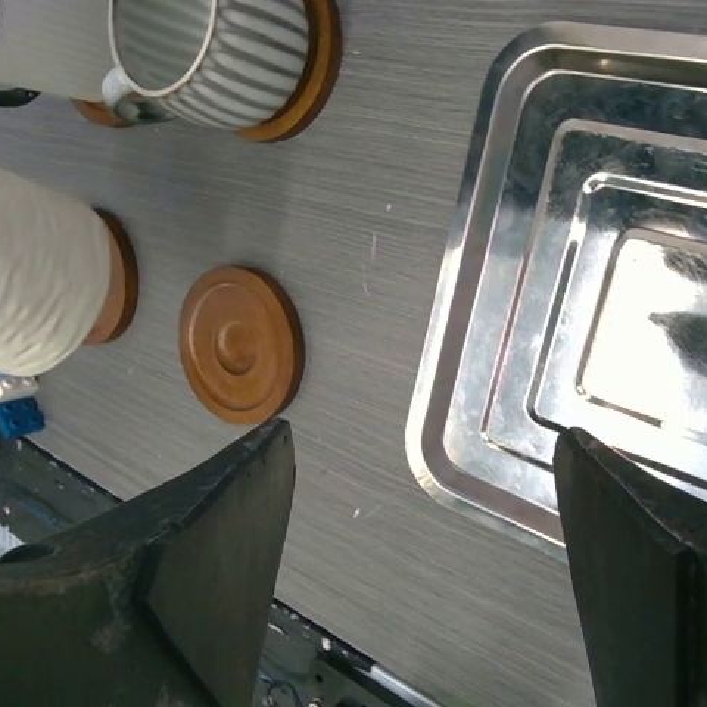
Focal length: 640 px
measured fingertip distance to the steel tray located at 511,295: 20.4 centimetres.
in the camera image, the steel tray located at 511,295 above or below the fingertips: Above.
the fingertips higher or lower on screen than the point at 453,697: Higher.
